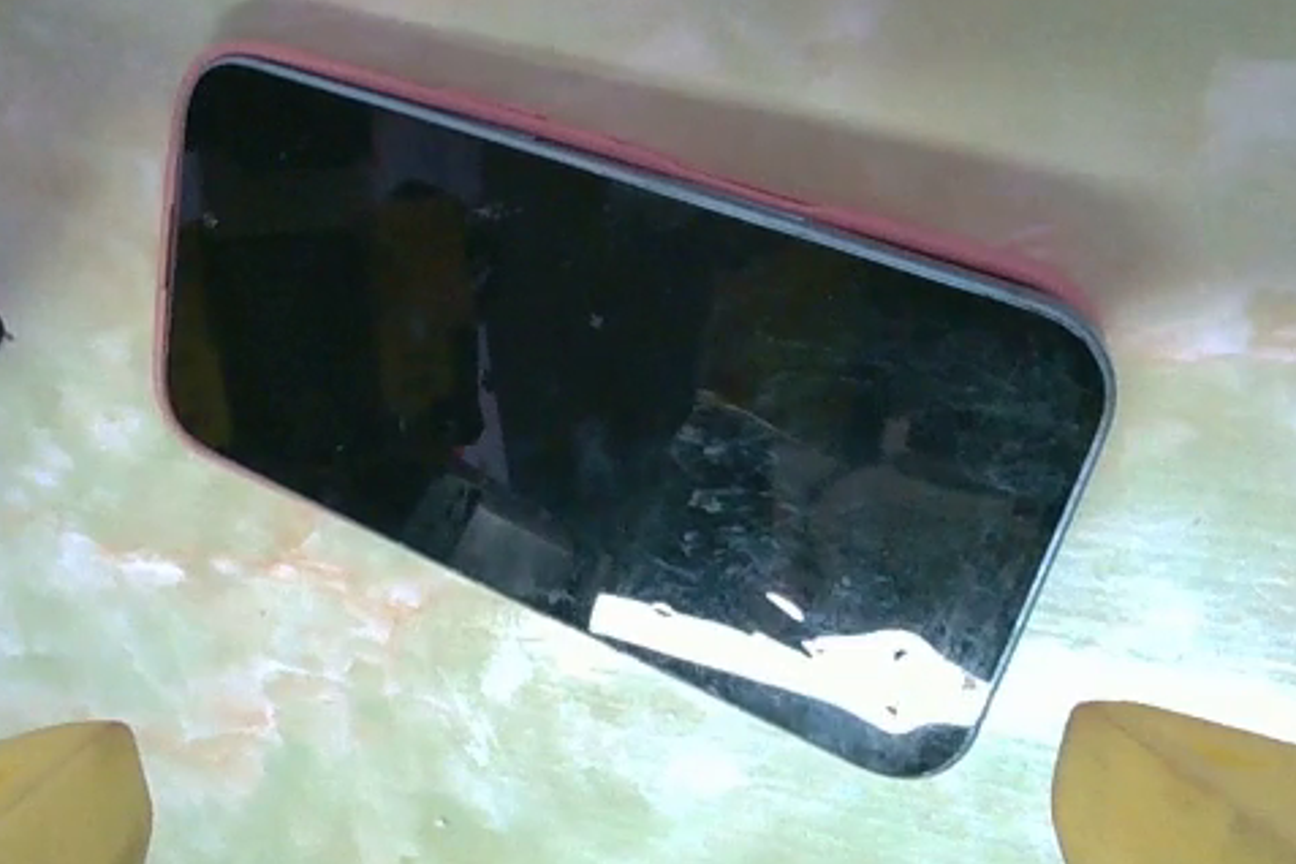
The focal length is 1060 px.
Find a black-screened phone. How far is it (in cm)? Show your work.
Location: (628, 484)
Opposite edges: (162, 277), (1059, 550)
Span in pixels = sqrt((1059 - 162)^2 + (550 - 277)^2) = 938 px
Physical span: about 14.9 cm
Distance from the camera = focal length * physical span / span in pixels = 1060 * 14.9 / 938 = 16.8 cm
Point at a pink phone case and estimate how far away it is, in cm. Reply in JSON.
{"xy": [792, 199], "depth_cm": 15.3}
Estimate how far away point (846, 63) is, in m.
0.15
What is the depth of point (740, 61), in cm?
15.1
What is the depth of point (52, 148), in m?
0.21
